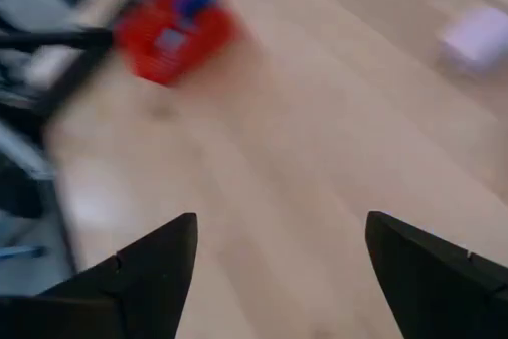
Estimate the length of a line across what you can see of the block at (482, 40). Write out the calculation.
Physical span ≈ 4.9 cm
Edges: (465, 14), (496, 63)
Apparent span = √((496 - 465)² + (63 - 14)²) = 58 px
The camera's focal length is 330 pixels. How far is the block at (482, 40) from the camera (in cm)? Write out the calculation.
Distance = focal length × physical span / apparent span = 330 × 4.9 / 58 = 27.9 cm
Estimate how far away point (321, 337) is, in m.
0.278
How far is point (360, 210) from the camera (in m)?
0.293
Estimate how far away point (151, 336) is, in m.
0.072
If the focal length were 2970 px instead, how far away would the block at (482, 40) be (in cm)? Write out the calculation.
Distance = focal length × physical span / apparent span = 2970 × 4.9 / 58 = 250.9 cm
